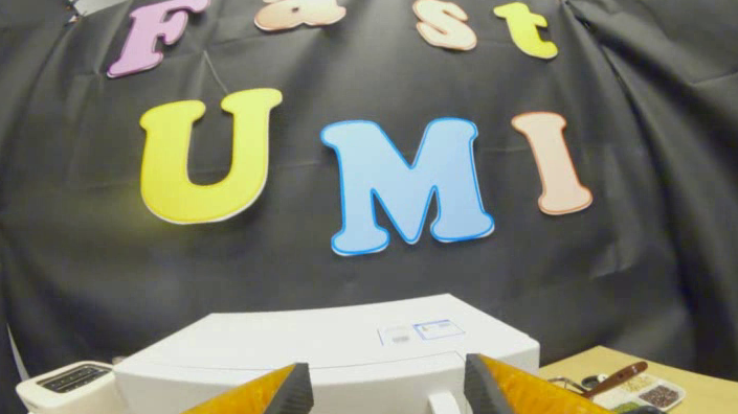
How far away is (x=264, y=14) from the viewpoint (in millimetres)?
829

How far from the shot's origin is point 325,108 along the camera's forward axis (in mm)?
747

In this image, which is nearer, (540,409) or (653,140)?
(540,409)

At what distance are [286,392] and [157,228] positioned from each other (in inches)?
25.31

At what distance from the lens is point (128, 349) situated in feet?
1.772

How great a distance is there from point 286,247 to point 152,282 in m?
0.312

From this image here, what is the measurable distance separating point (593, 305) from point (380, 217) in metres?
0.590

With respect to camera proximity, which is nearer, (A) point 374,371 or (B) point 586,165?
(A) point 374,371

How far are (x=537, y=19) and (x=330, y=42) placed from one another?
0.842m

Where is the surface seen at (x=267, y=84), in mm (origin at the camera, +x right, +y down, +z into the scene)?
(-251, -343, 748)

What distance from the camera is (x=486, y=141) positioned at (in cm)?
77.5

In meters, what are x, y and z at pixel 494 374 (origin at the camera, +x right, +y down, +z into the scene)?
(0.054, 0.084, 0.122)

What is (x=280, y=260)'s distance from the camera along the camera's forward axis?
647mm

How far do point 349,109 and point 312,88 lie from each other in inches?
4.45

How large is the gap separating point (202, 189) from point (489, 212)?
630 mm

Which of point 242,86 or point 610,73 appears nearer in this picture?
point 242,86

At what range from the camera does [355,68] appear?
2.603 feet

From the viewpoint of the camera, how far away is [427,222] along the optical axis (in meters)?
0.708

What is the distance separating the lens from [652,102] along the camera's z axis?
771 millimetres

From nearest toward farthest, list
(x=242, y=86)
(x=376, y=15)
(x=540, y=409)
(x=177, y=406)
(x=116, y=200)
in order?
(x=540, y=409) → (x=177, y=406) → (x=116, y=200) → (x=242, y=86) → (x=376, y=15)

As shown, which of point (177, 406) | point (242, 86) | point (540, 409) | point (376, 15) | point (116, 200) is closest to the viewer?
point (540, 409)

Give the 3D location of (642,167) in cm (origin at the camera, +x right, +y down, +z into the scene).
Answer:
(85.6, -14.5, 78.9)

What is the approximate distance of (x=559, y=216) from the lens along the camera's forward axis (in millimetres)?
733
